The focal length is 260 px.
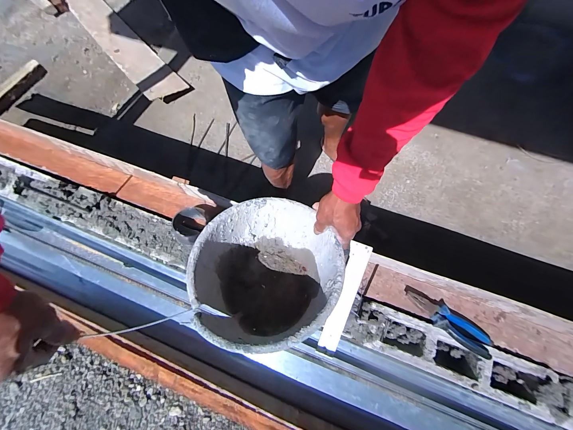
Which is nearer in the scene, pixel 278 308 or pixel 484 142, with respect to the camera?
pixel 278 308

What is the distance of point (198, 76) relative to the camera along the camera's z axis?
1363 millimetres

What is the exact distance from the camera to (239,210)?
1.634ft

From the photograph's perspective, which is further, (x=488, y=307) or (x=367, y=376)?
(x=488, y=307)

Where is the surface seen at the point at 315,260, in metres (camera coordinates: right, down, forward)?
(0.062, 0.098, 0.559)

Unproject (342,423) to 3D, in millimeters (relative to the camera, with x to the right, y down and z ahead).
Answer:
(109, 405, 505)

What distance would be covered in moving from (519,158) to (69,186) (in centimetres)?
172.7

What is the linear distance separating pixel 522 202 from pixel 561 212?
0.12m

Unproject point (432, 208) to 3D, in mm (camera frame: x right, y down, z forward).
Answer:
(618, -30, 1105)

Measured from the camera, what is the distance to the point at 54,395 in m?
0.78

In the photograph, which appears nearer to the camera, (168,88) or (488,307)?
(488,307)

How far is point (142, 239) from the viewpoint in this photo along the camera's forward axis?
2.110 feet

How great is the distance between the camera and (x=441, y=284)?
593 millimetres

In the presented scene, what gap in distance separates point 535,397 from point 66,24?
2.69 metres

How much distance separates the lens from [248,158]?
1.20m

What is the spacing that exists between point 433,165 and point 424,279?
2.458 feet

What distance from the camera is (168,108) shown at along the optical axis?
1.31 meters

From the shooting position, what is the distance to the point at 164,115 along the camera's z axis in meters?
1.30

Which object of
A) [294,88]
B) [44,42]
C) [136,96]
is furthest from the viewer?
[44,42]

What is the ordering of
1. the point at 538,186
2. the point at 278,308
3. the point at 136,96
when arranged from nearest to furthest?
the point at 278,308 → the point at 538,186 → the point at 136,96

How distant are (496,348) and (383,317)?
0.779 ft

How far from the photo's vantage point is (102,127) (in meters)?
1.32

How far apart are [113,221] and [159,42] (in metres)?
1.36
